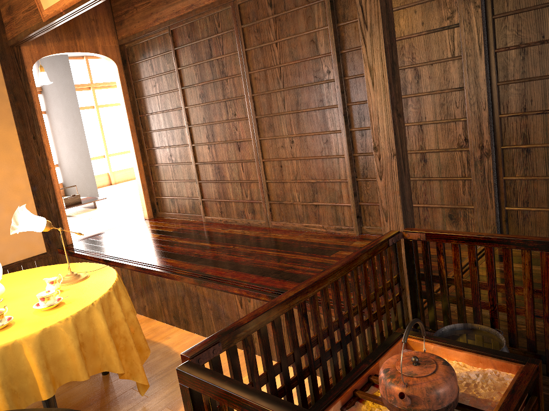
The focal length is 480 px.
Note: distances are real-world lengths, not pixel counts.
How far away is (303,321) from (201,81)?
3451mm

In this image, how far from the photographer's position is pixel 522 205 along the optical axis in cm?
290

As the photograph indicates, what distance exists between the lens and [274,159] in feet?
13.5

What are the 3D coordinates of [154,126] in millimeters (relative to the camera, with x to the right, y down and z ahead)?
(-1349, -732, 5326)

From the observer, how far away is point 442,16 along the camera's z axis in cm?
297

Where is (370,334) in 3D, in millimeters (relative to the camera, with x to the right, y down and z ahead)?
(372, 553, 1835)

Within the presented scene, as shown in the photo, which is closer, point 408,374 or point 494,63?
point 408,374

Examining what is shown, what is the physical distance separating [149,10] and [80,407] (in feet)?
12.2

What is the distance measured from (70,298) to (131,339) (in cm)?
39

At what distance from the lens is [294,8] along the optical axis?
362 cm

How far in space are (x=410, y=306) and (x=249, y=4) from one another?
9.54ft

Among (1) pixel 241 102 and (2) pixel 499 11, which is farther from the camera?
(1) pixel 241 102

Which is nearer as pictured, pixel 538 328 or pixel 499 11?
pixel 538 328

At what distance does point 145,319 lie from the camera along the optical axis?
3835mm

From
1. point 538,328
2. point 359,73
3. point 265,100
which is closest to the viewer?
point 538,328

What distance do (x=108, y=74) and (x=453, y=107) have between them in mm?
13148

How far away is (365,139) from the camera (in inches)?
139

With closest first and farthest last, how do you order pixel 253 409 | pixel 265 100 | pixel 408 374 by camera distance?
pixel 253 409 → pixel 408 374 → pixel 265 100

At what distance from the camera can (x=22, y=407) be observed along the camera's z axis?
2.10 metres

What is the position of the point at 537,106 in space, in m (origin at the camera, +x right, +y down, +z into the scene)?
(1.51, -0.49, 2.73)

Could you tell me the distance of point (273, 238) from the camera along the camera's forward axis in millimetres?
3989

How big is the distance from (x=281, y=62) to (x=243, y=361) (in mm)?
2298

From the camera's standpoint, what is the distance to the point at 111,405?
270 cm
